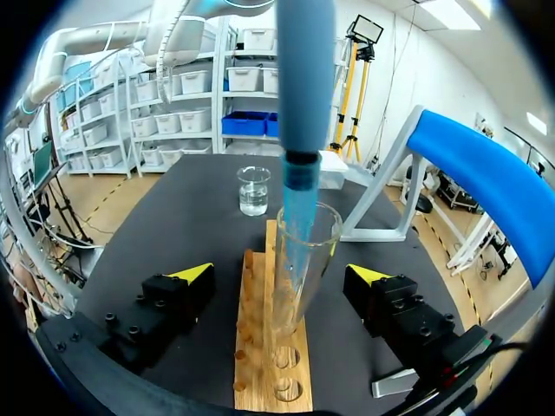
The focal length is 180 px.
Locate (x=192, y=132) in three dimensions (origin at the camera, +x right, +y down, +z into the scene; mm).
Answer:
(-917, -730, 1647)

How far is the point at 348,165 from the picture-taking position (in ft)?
1.849

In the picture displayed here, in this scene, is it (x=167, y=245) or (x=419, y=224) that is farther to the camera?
(x=419, y=224)

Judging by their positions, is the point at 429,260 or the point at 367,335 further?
the point at 429,260

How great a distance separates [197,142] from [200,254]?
2046 millimetres

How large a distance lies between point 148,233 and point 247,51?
5.421 ft

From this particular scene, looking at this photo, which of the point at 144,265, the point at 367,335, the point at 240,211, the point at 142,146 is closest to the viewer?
the point at 367,335

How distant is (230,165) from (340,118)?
1.329 metres

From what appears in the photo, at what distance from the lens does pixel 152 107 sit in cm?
177.5

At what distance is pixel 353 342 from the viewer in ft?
0.570

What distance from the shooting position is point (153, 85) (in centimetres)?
131.9

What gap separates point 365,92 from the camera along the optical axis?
1.805 m

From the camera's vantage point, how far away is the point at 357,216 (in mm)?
301

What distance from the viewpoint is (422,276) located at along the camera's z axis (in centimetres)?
25.7

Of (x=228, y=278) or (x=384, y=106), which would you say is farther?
(x=384, y=106)

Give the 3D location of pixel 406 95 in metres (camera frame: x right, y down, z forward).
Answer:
(1.724, -1.471, 1.760)

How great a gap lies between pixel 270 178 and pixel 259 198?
0.172 m

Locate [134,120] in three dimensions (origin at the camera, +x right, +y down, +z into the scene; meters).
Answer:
(-1.696, -0.945, 1.453)

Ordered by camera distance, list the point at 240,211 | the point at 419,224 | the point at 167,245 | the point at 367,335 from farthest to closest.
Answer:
1. the point at 419,224
2. the point at 240,211
3. the point at 167,245
4. the point at 367,335

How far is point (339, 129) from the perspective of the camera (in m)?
1.550

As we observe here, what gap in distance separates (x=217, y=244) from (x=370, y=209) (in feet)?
1.205

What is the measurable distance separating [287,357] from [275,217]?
0.887ft

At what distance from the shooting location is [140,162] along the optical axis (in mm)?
1912
